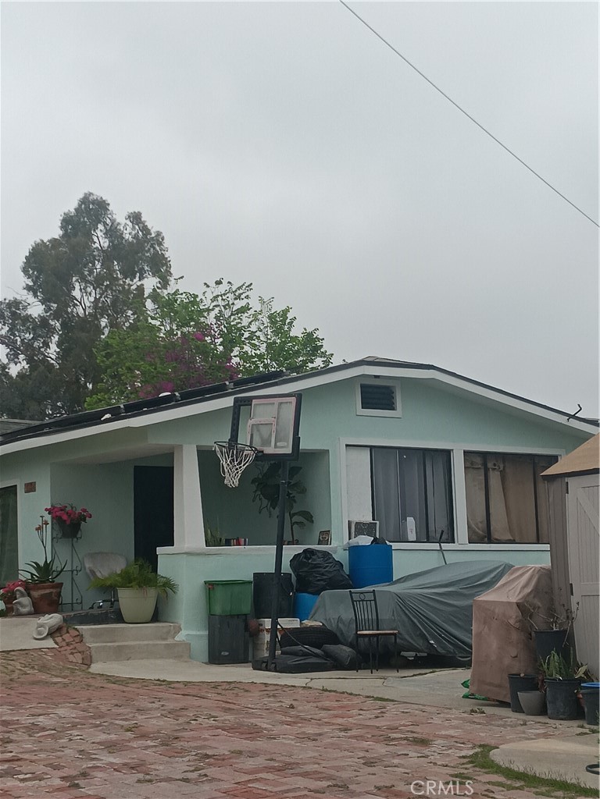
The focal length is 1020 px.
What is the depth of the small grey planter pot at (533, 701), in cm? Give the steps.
Edge pixels: (519, 702), (545, 702)
Actual size ~ 22.1 cm
Size in the image = 545 - 519 = 26 px
Distance = focal length * actual size / size in the image = 1020 * 22.1 / 26 = 867.0 cm
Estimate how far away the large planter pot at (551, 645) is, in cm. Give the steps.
Edge pixels: (534, 645), (569, 645)
Actual size ~ 30.4 cm
Size in the image = 569 - 534 = 35 px
Distance = focal length * actual size / size in the image = 1020 * 30.4 / 35 = 885.9 cm
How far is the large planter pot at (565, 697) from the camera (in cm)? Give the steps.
Edge pixels: (563, 679), (563, 720)
Actual size ~ 33.9 cm
Size in the image = 720 - 679 = 41 px
Distance = focal length * actual size / size in the image = 1020 * 33.9 / 41 = 843.4 cm
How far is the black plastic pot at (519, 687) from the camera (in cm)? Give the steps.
Edge pixels: (518, 674), (518, 713)
Actual size ~ 33.6 cm
Size in the image = 713 - 674 = 39 px
Distance = focal length * actual size / size in the image = 1020 * 33.6 / 39 = 878.8 cm
